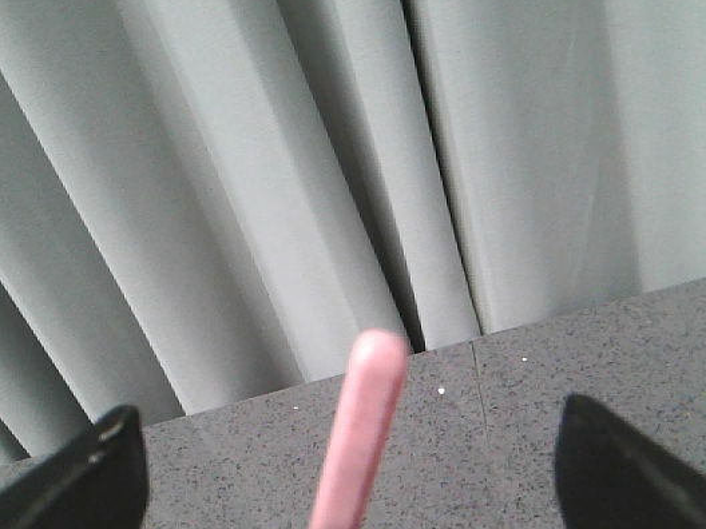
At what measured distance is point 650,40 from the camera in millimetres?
404

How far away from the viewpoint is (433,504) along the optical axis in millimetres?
344

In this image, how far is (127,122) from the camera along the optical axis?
44.3 centimetres

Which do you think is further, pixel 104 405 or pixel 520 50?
pixel 104 405

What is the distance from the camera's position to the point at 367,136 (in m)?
0.420

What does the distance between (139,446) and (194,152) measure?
37.2 cm

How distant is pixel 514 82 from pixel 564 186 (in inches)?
3.25

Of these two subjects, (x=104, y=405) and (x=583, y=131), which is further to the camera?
(x=104, y=405)

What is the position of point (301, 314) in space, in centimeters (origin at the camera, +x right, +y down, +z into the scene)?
(-3.8, 3.7, 48.9)

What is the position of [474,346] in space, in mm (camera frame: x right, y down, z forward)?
(84, 57, 458)

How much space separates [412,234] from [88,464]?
35.9 centimetres

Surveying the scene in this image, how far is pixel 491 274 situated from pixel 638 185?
0.116 metres

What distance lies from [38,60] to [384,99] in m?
0.212

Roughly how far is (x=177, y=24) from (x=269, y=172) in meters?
0.104

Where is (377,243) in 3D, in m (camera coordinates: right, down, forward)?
(0.018, -0.015, 0.478)

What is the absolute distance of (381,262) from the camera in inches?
19.00

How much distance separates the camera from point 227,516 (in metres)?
0.391

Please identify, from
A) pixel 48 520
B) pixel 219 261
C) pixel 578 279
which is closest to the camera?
pixel 48 520

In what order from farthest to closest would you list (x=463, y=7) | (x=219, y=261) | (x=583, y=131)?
(x=219, y=261), (x=583, y=131), (x=463, y=7)

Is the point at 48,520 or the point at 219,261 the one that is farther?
the point at 219,261

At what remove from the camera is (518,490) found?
1.090 feet

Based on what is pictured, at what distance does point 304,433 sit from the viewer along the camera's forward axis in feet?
1.434

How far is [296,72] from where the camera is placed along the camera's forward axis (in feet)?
1.321
